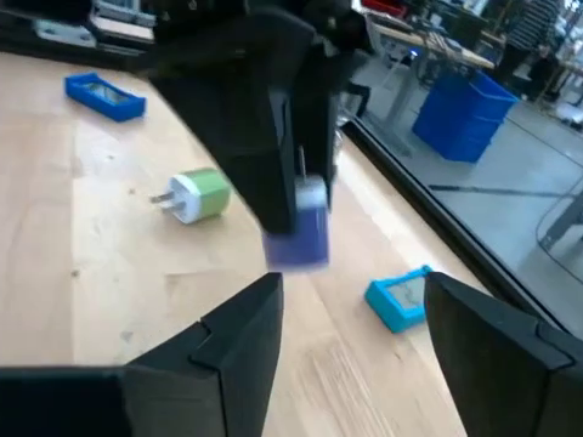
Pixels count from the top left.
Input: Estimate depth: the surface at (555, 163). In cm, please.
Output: approximately 390.3 cm
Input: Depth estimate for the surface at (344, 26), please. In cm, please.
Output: approximately 18.9 cm
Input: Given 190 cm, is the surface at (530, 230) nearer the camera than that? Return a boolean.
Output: false
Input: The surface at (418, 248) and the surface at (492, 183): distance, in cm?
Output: approximately 298.7 cm
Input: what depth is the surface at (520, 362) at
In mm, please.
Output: approximately 62 mm
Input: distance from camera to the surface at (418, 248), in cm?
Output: approximately 34.3 cm
